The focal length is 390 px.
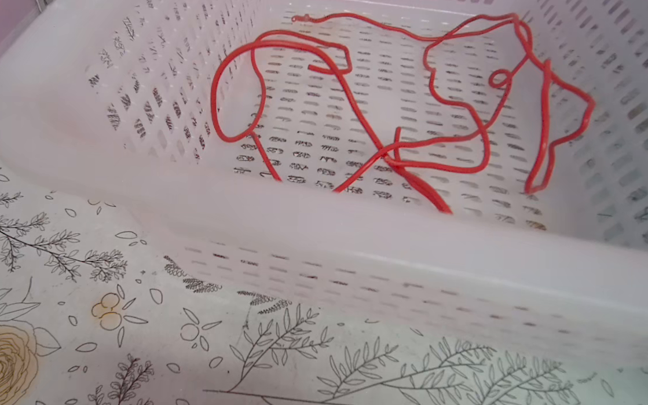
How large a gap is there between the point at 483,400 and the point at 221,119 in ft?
0.621

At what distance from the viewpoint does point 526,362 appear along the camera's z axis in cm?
18.7

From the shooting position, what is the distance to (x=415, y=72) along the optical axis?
0.305 meters

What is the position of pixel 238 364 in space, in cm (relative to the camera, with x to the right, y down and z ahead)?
(-3.7, 6.5, 16.0)

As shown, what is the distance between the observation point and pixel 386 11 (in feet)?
1.167

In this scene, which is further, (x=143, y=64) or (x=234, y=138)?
(x=234, y=138)

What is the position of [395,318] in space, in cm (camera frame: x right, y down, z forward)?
(2.8, 4.6, 17.0)

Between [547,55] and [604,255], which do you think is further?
[547,55]

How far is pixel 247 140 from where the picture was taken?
9.24 inches

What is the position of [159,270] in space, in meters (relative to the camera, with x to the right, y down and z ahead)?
(-0.082, 0.032, 0.179)

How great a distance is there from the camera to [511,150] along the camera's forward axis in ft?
0.870

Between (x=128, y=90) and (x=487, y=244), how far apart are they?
130 mm

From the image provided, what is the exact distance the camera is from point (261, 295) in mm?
182

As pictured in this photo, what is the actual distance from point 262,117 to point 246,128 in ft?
0.051

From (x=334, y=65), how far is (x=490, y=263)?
233 millimetres

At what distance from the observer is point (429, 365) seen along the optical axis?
0.582 feet

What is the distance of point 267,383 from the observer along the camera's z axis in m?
0.157

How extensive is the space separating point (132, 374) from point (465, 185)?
0.197 meters

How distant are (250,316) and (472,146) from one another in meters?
0.169

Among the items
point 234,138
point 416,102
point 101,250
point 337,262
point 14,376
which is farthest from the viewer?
point 416,102

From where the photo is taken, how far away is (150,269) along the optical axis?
179 millimetres

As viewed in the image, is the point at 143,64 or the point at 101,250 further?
the point at 101,250

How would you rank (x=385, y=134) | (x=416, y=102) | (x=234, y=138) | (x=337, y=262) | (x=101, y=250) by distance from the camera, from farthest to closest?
(x=416, y=102) → (x=385, y=134) → (x=234, y=138) → (x=101, y=250) → (x=337, y=262)
